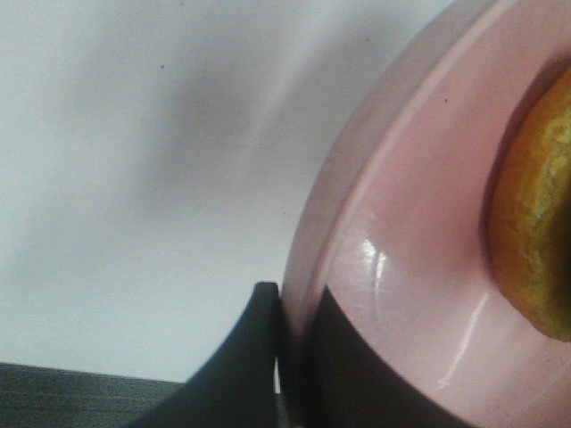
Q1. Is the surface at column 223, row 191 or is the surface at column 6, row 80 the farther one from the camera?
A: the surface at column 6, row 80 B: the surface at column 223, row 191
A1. B

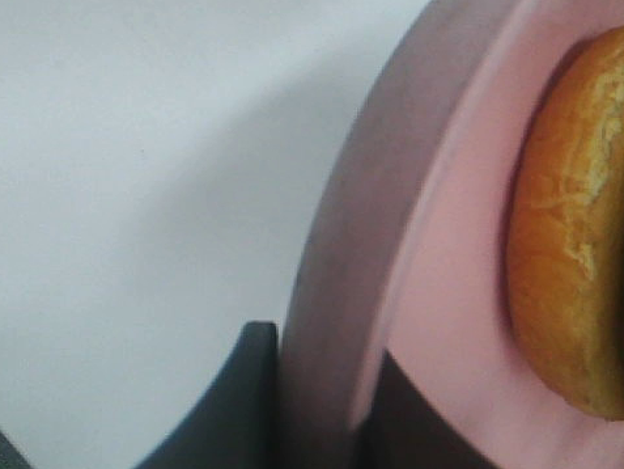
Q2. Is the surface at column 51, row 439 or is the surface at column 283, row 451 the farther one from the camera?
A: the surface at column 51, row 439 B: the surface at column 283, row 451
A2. A

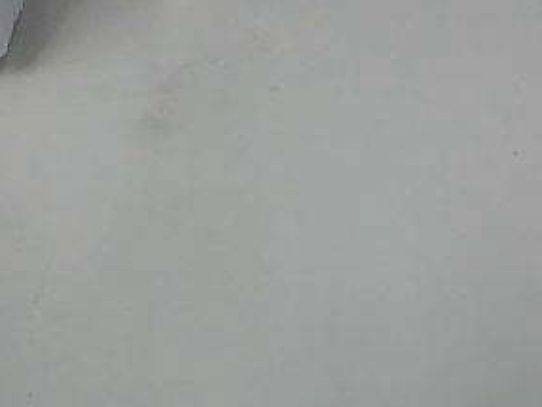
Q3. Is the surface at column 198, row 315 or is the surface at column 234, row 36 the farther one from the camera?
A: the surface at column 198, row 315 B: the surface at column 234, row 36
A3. B

